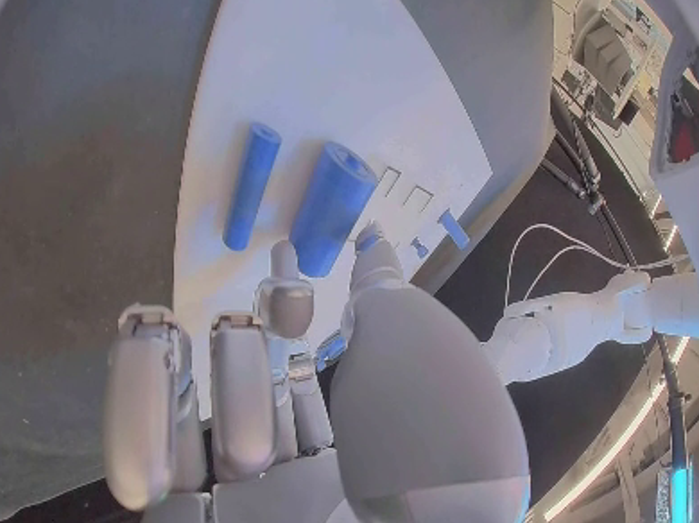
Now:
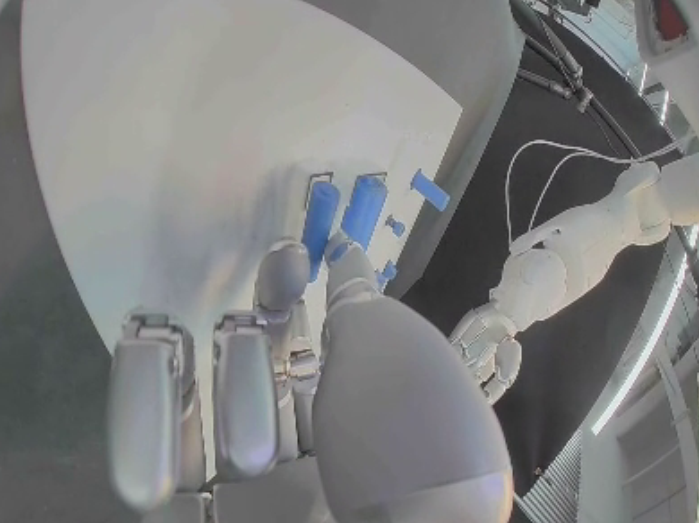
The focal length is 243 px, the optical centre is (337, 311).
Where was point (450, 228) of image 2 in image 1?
[451, 280]
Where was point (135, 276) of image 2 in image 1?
[237, 163]
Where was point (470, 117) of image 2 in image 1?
[496, 182]
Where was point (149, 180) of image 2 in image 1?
[289, 92]
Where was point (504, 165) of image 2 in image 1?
[513, 238]
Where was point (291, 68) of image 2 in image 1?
[401, 78]
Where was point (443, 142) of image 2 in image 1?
[471, 194]
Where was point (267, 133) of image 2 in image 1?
[370, 115]
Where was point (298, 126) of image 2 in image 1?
[389, 123]
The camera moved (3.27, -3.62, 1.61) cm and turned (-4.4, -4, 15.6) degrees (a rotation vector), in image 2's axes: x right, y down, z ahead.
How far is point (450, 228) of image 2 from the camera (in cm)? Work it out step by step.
In image 1: (451, 280)
Lens distortion: too large to triangulate
Depth ≈ 69.7 cm
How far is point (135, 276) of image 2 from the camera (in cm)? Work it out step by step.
In image 1: (237, 163)
Lens distortion: too large to triangulate
Depth ≈ 8.1 cm
